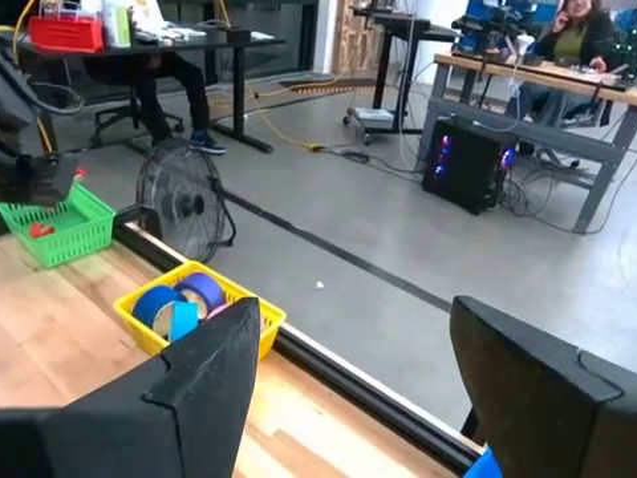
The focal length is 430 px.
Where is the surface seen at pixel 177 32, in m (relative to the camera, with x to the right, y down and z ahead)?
(-0.852, -1.245, 2.581)

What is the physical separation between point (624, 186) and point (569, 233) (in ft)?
3.953

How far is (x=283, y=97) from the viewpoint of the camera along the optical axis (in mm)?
4614

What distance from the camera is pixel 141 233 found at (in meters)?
0.655

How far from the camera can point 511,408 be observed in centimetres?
7.9

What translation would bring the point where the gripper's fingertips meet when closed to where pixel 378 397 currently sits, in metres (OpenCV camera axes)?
(0.050, 0.143, 0.328)

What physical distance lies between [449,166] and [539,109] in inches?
28.06

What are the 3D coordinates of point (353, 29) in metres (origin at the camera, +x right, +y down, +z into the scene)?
(0.434, -2.574, 5.267)

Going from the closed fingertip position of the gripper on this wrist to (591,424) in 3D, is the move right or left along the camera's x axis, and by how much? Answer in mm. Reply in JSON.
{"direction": "right", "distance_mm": 27}

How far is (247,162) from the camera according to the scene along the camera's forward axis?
313.8 cm

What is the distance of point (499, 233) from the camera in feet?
8.591

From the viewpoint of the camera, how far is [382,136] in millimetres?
3843

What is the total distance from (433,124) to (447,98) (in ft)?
0.884

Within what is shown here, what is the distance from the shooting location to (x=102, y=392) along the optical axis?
2.46 inches

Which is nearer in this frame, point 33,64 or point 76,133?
point 33,64

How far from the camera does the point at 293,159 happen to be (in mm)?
3253

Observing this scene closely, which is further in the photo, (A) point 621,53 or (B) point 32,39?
(A) point 621,53

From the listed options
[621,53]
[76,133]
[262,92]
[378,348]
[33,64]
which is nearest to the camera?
[378,348]

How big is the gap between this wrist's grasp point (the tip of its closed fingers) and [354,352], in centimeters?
162.8

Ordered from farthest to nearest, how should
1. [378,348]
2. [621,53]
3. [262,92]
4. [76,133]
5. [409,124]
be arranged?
[262,92]
[409,124]
[76,133]
[621,53]
[378,348]

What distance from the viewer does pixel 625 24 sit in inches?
101.19

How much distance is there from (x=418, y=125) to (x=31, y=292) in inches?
136.76

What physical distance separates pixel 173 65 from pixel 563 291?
274.1cm

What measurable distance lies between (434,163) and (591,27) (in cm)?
122.5

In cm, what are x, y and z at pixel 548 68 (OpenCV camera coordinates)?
(139.1, -103.1, 256.5)

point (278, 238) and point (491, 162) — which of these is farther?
point (491, 162)

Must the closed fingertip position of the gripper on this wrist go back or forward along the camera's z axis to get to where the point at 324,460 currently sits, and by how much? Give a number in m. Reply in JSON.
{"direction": "forward", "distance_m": 0.281}
